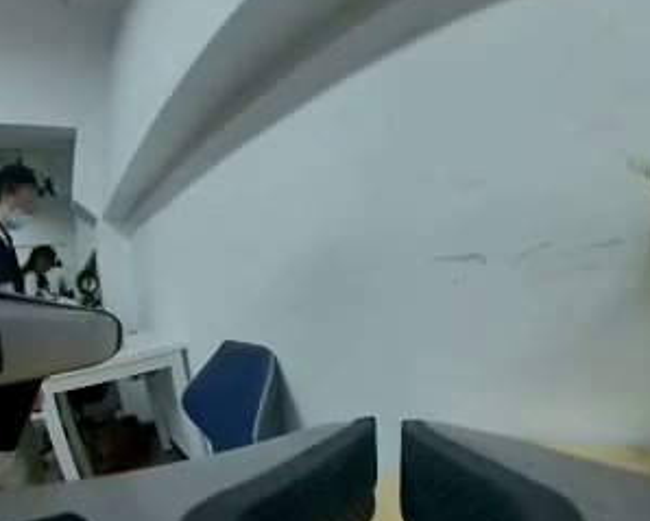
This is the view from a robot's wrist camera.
[request] Depth ordering question: the spot at (182, 452) in front of the spot at (299, 153) relative to the camera? (yes/no)
[reply] no
[request] Check which of the spot at (614, 62) and the spot at (411, 99) is farther from the camera.
[reply] the spot at (411, 99)
[request] how far between the spot at (162, 345) and the spot at (182, 452)
[reply] approx. 779 mm
[request] Could you estimate how far the spot at (489, 365) is from the camera?
[reply] approx. 447 mm
[request] please estimate depth for the spot at (162, 345)
[reply] approx. 1416 mm
[request] What distance separates the spot at (321, 301) from the camera?
[reply] approx. 732 mm
